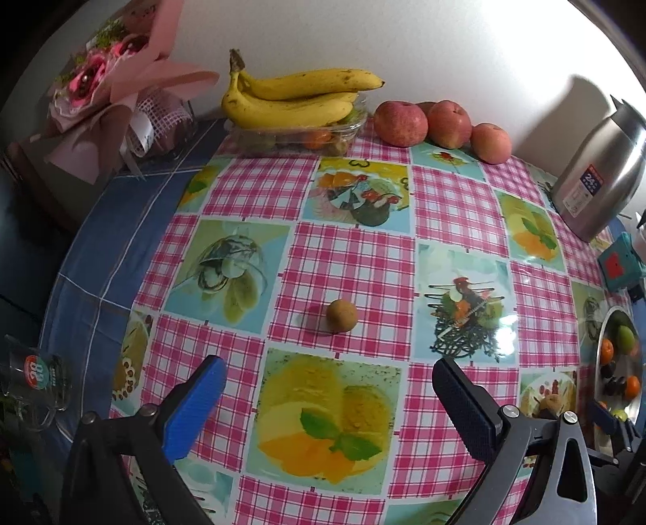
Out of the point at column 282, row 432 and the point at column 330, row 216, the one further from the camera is the point at column 330, row 216.
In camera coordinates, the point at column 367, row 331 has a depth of 8.1 inches.
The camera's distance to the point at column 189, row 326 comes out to 8.2 inches.
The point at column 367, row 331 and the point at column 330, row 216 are 4.9 inches apart.
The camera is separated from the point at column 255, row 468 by 6.2 inches.
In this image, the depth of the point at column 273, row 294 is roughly 8.7 inches.
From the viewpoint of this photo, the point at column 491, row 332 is 7.9 inches away.
